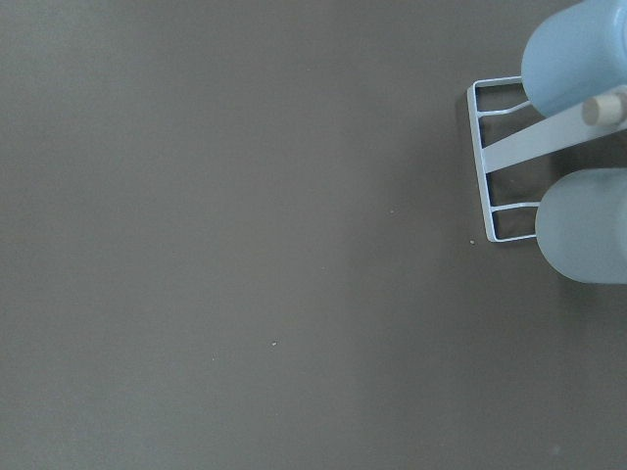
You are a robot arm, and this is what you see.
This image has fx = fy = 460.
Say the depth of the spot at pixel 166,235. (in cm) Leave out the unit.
37.2

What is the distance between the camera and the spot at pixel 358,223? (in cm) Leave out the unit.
37.6

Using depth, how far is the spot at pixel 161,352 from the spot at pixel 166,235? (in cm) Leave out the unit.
9.6

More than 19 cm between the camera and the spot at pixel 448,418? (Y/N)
Y

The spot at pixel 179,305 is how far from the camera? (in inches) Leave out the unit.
14.6

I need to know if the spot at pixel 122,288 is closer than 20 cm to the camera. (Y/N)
N

